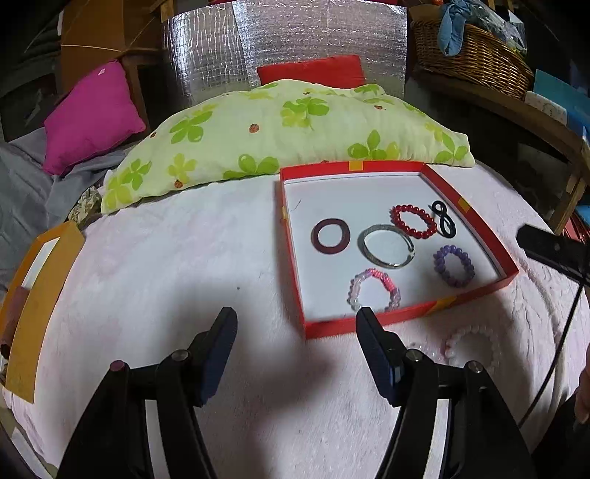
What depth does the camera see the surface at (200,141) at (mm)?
354 mm.
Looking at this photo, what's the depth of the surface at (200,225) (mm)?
302 mm.
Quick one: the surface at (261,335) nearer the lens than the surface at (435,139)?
Yes.
